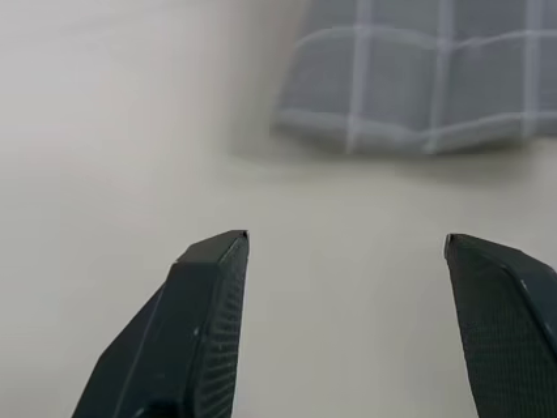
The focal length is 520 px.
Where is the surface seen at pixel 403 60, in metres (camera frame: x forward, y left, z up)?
(0.210, -0.051, 0.061)

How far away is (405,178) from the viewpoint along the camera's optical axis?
19.5cm

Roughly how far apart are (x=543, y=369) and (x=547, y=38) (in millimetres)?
188

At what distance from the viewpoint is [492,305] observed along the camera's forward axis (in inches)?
2.99

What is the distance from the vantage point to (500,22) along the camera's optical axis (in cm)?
21.3

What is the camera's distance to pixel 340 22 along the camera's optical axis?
0.726ft

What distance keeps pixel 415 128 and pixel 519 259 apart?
12.7 cm

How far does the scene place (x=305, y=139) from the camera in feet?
0.71

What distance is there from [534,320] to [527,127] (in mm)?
143

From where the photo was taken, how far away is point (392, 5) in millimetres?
221

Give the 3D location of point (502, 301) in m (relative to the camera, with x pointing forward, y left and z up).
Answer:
(0.072, -0.032, -0.013)

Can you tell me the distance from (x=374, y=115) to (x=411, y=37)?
4.2 centimetres

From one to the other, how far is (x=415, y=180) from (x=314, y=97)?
0.174ft

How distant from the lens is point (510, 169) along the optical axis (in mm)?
193

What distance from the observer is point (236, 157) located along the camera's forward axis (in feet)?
0.70

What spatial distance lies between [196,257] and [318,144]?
0.14 metres

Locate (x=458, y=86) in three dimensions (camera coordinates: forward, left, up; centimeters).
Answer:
(20.4, -7.2, 4.9)

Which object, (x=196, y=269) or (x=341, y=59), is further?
(x=341, y=59)

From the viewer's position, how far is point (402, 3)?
0.22m

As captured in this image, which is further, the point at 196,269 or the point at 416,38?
the point at 416,38
